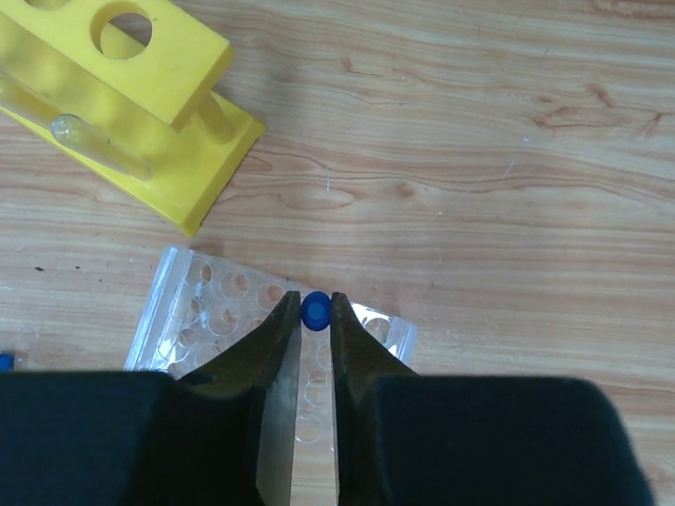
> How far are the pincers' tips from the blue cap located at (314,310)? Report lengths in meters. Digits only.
0.010
